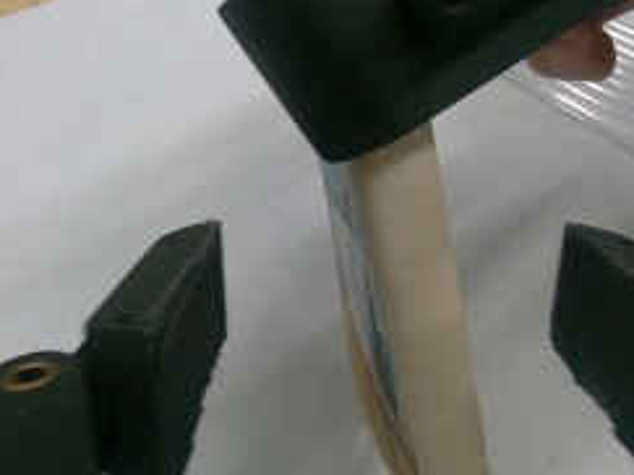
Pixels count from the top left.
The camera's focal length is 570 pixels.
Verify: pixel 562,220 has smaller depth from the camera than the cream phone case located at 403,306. No
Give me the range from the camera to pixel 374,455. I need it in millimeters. Roughly 173 millimeters
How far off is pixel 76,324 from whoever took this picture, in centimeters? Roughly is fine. Roughly 21 centimeters
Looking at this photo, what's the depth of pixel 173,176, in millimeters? Roughly 255 millimeters
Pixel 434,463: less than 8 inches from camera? Yes
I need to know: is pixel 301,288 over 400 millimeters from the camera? No
